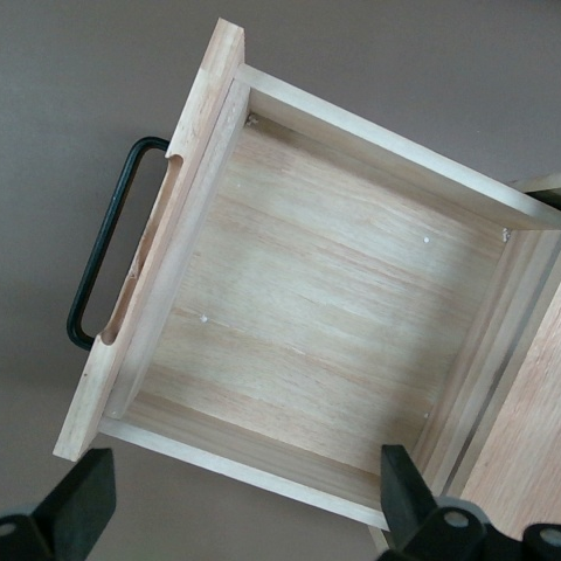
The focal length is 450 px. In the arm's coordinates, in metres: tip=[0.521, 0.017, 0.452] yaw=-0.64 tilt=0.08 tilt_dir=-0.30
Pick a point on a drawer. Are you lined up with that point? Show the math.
Drawer: pixel (320, 326)
Spot straight below the gripper: (241, 310)
Error right in the image: about 0.070 m
Error up in the image: about -0.017 m
Image right, in the arm's axes = (cos(yaw), sin(yaw)) = (cos(-0.64), sin(-0.64)) = (0.802, -0.597)
Image up, in the arm's axes = (-sin(yaw), cos(yaw)) = (0.597, 0.802)
Move = error right * image right + error up * image up = 0.070 * (0.802, -0.597) + (-0.017) * (0.597, 0.802) = (0.046, -0.055) m
Target = tip + move = (0.521, 0.017) + (0.046, -0.055) = (0.567, -0.038) m
Length of the move = sqrt(0.046^2 + (-0.055)^2) = 0.072 m
Lined up (within 0.02 m)? 0.072 >= 0.02, so no
